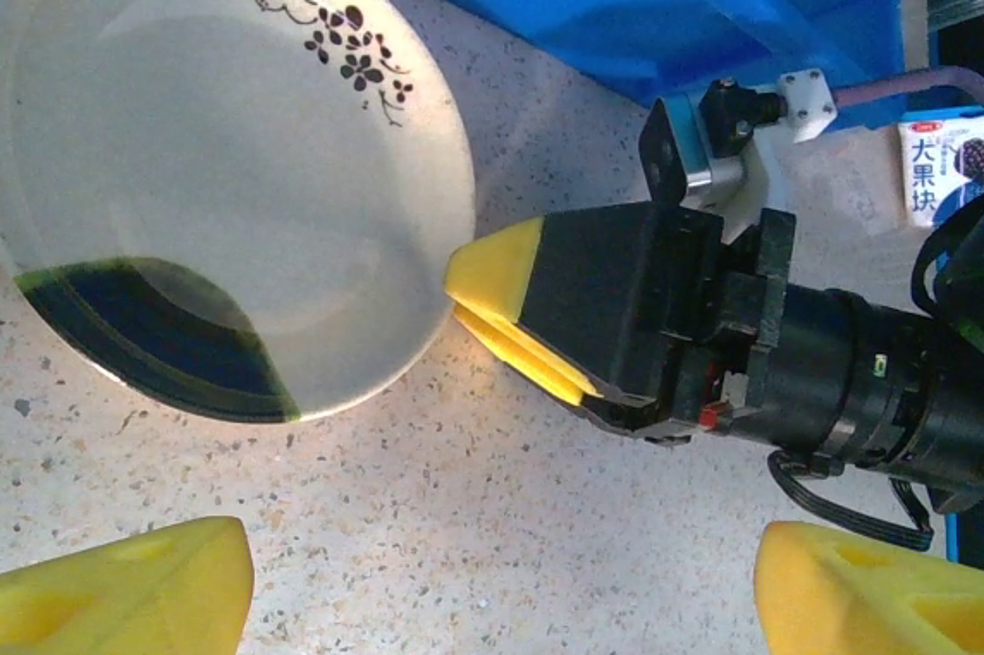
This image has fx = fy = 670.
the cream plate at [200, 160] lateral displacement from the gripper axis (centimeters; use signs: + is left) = 9.2
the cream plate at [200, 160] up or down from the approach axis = up
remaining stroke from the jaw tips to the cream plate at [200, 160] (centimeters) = 13.1
